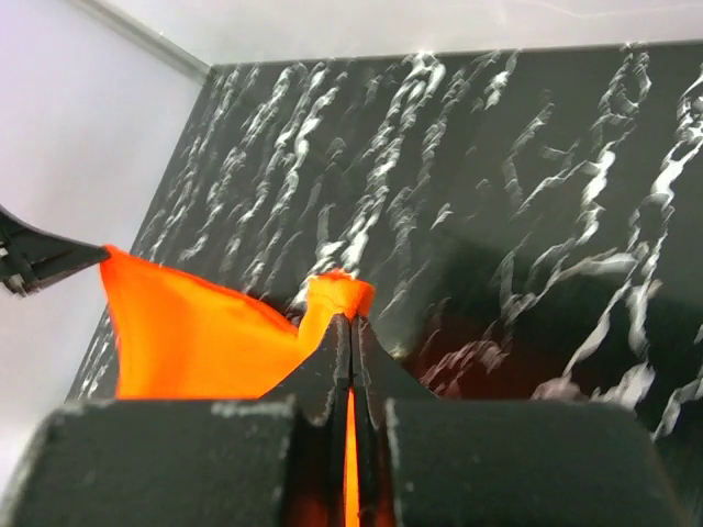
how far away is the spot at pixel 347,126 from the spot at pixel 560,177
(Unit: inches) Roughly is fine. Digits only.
9
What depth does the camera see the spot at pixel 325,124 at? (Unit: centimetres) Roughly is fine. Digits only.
45
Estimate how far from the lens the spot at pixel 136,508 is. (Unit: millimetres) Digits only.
29
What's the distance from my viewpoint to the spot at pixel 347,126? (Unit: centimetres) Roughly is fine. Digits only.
42
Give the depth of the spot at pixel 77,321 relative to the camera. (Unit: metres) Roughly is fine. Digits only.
0.77
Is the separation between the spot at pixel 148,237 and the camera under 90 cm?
yes
